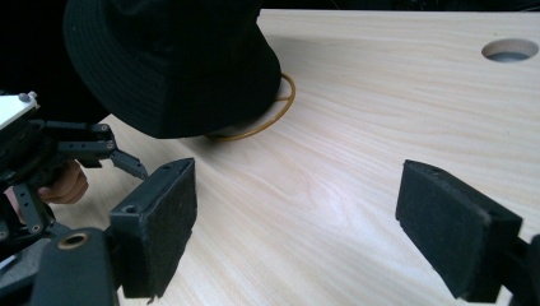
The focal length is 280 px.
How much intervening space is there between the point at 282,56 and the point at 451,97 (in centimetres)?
27.8

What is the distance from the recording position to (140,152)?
0.435 metres

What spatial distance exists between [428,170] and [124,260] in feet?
0.293

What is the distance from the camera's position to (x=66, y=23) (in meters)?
0.318

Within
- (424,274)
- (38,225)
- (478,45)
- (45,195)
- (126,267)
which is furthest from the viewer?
(478,45)

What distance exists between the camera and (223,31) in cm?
26.9

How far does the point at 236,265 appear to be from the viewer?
0.829ft

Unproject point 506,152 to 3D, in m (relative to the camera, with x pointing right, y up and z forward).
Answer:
(0.203, 0.000, 0.236)

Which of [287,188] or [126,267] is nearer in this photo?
[126,267]

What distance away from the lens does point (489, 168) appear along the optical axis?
0.759 feet

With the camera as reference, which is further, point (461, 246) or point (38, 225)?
point (38, 225)

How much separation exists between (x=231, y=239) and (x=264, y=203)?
4.8 centimetres

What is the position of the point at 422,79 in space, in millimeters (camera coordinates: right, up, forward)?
(182, 87, 328)

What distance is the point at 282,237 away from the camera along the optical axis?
0.839ft

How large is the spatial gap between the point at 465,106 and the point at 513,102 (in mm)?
39

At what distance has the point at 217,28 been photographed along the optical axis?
0.263 m

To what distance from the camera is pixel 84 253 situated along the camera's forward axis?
0.056 meters

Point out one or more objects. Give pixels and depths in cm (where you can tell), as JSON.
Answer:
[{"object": "hat", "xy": [172, 64], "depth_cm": 27.0}, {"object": "thin yellow ring", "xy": [280, 109]}]
